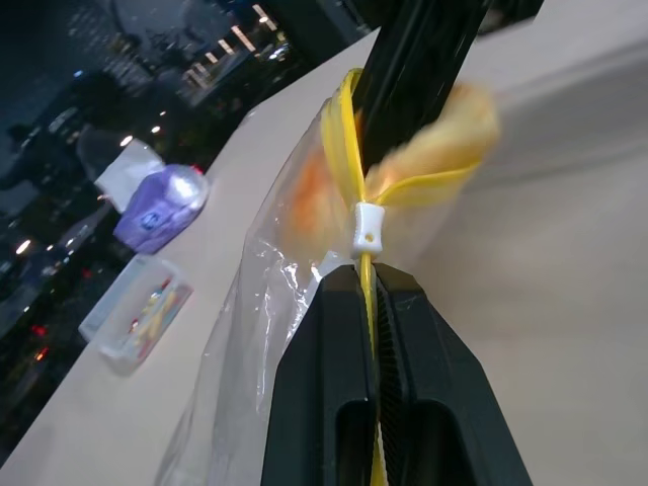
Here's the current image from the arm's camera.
1. What's the camera's distance to the white slider near (366, 227)?
9.9 cm
2. Which of the spot at (111, 291) and the spot at (598, 48) is at the front, depth-wise?
the spot at (598, 48)
3. From this vantage point, how far off is the spot at (460, 375)?
6.5 cm
